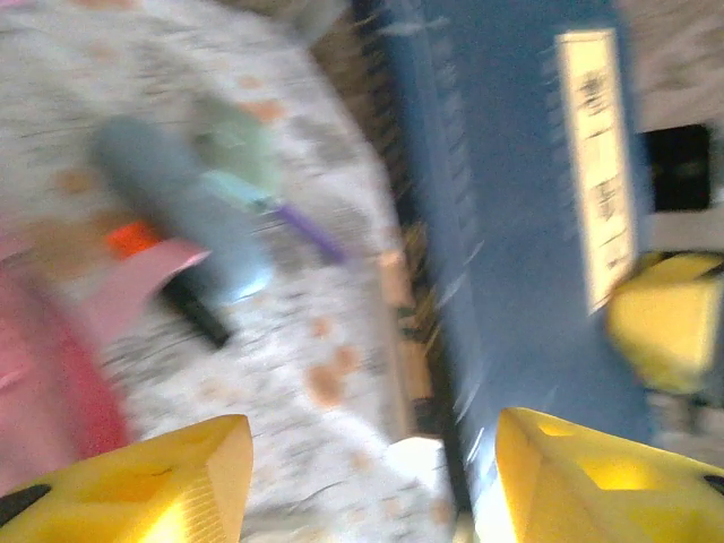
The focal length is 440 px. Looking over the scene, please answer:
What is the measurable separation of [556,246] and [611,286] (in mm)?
44

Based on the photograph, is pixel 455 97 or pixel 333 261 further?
pixel 333 261

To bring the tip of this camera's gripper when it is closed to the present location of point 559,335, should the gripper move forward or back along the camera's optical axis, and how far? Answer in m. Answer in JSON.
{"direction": "forward", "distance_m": 0.037}

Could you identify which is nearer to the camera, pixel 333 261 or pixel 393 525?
pixel 393 525

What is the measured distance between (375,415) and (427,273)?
34.3 centimetres

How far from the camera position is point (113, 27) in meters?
0.392

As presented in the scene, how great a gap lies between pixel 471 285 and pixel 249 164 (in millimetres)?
352

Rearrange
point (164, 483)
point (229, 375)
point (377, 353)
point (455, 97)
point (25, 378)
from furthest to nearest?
point (377, 353)
point (229, 375)
point (25, 378)
point (455, 97)
point (164, 483)

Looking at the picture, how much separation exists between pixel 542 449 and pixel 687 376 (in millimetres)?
120

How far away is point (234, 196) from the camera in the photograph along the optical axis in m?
0.394

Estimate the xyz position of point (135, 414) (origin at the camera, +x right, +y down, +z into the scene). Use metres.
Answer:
(-0.135, 0.083, 0.256)

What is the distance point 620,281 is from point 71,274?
292 mm

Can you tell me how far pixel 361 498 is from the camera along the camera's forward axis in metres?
0.349

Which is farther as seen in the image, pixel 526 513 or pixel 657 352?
pixel 657 352

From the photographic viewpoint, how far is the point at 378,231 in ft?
1.890

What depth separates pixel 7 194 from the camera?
0.260 m

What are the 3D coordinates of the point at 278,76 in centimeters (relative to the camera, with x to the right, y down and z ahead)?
(-11.4, -25.7, 57.5)

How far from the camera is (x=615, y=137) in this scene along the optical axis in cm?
15.1

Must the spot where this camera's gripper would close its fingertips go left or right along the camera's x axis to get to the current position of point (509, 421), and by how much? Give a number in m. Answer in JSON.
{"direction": "right", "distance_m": 0.026}

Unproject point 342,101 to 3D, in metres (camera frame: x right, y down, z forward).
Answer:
(-0.037, -0.267, 0.687)

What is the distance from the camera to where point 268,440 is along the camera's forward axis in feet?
1.026

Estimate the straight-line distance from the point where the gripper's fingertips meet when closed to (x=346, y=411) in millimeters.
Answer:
302

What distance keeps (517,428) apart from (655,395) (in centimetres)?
14.0

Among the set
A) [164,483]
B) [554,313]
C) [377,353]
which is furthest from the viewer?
[377,353]

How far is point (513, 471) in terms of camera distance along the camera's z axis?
84mm

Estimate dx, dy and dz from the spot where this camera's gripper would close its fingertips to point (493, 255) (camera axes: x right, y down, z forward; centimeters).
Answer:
(2.9, -3.9, 1.4)

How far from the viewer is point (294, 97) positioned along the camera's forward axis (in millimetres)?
579
